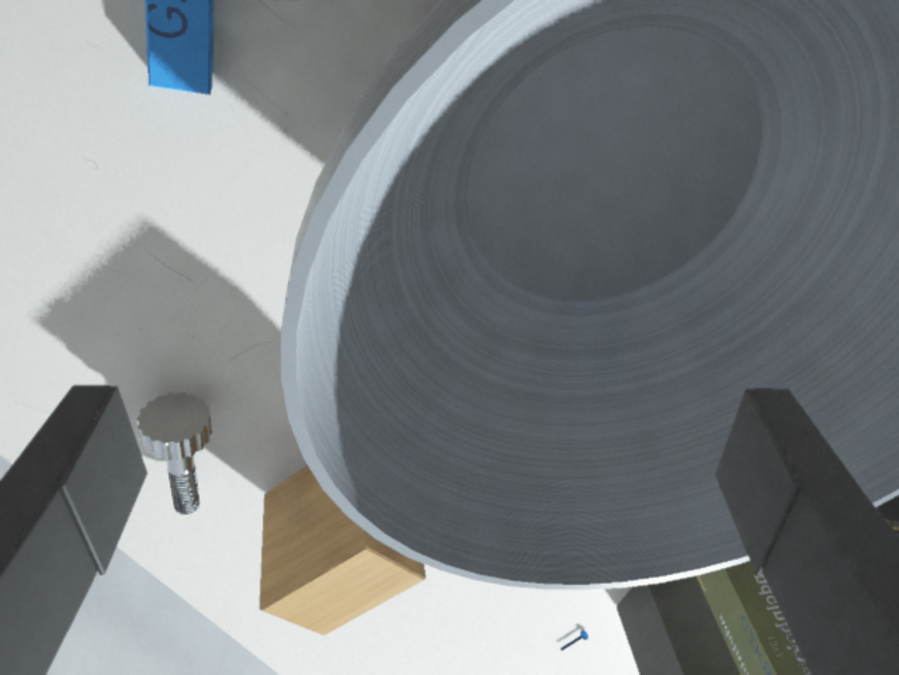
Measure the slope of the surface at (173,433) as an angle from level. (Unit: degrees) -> 90
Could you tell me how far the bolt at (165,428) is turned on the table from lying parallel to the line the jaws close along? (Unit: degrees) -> 83
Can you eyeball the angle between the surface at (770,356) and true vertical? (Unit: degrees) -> 39
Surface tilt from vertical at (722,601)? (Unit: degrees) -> 0
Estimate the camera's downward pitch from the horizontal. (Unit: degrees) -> 47
